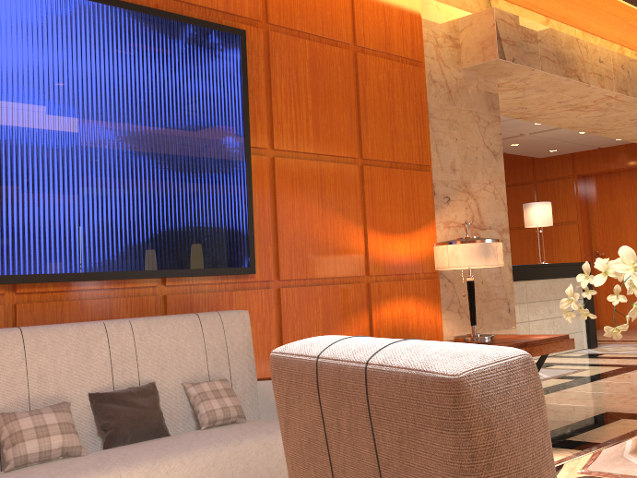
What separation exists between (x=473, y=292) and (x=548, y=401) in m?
1.84

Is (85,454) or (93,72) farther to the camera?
(93,72)

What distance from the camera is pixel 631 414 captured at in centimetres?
579

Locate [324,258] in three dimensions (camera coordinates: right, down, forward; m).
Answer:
(0.04, 0.12, 5.24)

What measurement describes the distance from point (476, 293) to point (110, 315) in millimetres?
3206

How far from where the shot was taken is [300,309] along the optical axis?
5075 mm

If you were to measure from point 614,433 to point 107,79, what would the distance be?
3738mm

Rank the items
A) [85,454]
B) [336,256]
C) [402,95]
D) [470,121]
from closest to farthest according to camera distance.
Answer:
1. [85,454]
2. [336,256]
3. [402,95]
4. [470,121]

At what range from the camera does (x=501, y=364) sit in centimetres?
88

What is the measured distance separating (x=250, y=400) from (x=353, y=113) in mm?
2162

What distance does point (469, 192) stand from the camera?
6.49m

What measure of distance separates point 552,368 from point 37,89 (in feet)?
21.7

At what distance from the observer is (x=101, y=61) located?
419 centimetres

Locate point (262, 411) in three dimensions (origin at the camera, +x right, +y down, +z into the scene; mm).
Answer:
(-291, 895, 4369)

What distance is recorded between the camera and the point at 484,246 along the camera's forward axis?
5139 mm

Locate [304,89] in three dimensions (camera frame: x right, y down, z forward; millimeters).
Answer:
(-90, -961, 5236)

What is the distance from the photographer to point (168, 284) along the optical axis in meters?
4.43

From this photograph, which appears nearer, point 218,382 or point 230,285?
point 218,382

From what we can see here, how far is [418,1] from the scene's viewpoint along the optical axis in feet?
20.2

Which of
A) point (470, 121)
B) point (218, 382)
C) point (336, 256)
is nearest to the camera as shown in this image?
point (218, 382)

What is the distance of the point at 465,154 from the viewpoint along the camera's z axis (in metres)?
6.49

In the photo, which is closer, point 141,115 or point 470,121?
point 141,115

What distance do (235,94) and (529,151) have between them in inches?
344
